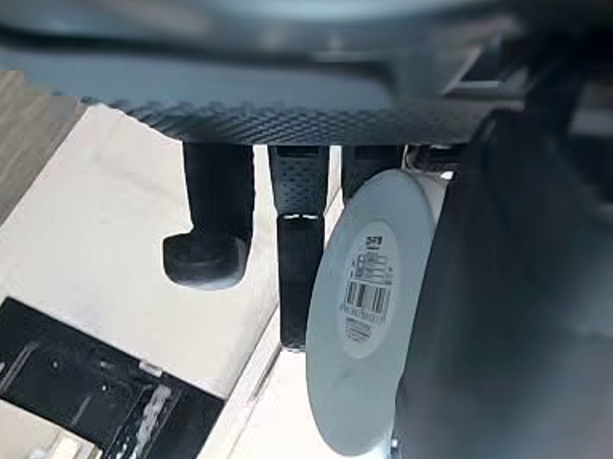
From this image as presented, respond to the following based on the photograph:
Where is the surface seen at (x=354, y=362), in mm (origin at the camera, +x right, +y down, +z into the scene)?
(11, 30, 104)

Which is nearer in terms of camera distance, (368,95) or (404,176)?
(368,95)

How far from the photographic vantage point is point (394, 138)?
100 mm

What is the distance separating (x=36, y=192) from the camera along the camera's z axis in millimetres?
1254

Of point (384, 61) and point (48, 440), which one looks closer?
point (384, 61)

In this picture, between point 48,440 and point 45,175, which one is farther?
point 45,175

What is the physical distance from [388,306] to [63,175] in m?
1.35

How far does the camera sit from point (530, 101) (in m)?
0.05

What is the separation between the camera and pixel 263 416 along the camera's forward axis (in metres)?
1.19

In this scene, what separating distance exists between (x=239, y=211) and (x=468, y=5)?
10.6 centimetres

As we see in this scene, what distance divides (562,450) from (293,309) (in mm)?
122

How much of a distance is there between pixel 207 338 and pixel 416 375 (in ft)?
3.74

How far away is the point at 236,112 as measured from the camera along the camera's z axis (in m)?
0.10

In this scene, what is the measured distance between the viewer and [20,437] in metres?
0.78

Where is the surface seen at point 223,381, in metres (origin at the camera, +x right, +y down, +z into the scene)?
(-0.199, 0.363, 1.114)

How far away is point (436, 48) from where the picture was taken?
0.05 metres

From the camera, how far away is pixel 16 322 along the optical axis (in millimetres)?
1147

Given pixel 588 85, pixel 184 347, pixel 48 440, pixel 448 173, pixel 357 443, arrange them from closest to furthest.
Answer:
pixel 588 85
pixel 357 443
pixel 448 173
pixel 48 440
pixel 184 347

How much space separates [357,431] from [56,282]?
1.25m

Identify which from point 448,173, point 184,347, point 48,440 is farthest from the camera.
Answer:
point 184,347

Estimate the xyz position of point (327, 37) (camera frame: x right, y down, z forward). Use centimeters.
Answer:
(0.2, -1.7, 4.5)

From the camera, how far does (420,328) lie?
6.5cm

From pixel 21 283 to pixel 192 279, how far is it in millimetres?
1241
